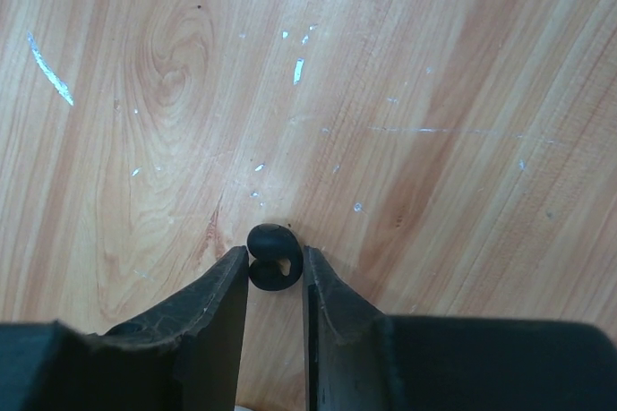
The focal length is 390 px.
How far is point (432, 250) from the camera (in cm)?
14.1
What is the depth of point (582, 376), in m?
0.03
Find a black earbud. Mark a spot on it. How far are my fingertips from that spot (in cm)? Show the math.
Where the fingertips would meet: at (270, 259), depth ≈ 14.9 cm
Black earbud: at (272, 242), depth ≈ 14.7 cm
Ahead = object depth − fingertip depth = 14.7 − 14.9 = -0.2 cm
Right of the fingertips ≈ 0.1 cm
Down from the fingertips ≈ -0.7 cm
Distance = √(ahead² + right² + down²) = √((-0.2)² + 0.1² + (-0.7)²) = 0.7 cm
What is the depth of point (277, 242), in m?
0.15
